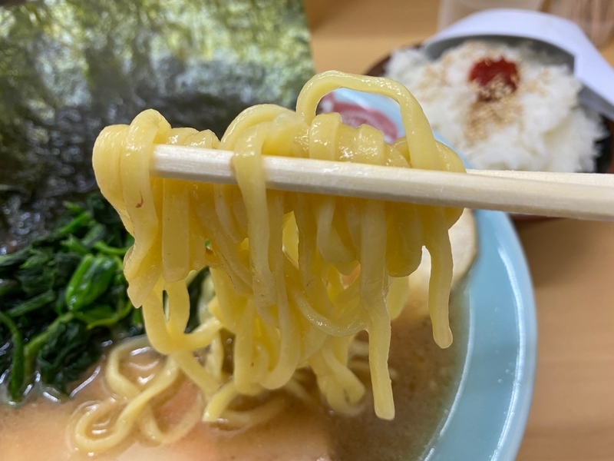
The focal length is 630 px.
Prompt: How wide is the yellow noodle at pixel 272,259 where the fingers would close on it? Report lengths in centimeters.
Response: 9.5

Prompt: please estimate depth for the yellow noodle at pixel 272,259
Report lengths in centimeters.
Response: 15.6

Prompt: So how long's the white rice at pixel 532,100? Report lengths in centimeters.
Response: 10.1

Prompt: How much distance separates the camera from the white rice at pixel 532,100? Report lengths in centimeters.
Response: 28.6

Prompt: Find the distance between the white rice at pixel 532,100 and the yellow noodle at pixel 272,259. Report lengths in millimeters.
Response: 183

